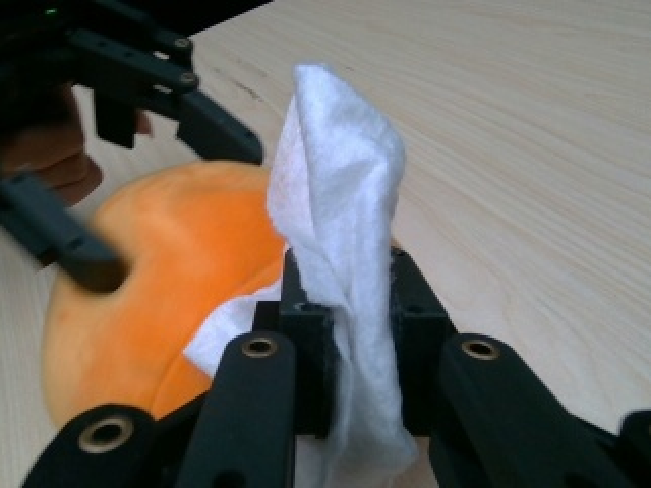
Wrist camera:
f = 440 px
> Identify whichever of the spot at x=194, y=171 and the spot at x=316, y=283 lies farther from the camera.
the spot at x=194, y=171
> Identify whichever of the spot at x=178, y=98 and the spot at x=393, y=373 lies farther from the camera.
the spot at x=178, y=98
> Identify whichever of the spot at x=369, y=430 and the spot at x=574, y=94 lies farther from the camera.
the spot at x=574, y=94
> Can you measure the spot at x=369, y=430 to the white wipe at x=340, y=234?
3.4 cm
> If I'm looking through this camera, how far away is the spot at x=94, y=342?
10.1 cm
> How far does the camera sit from the white wipe at x=340, y=234?
8.2 cm
> I'd like to know the distance between the spot at x=94, y=342 and the spot at x=316, y=283.
5.9 cm
> need distance the spot at x=574, y=94 to the spot at x=178, y=98
27.2 cm
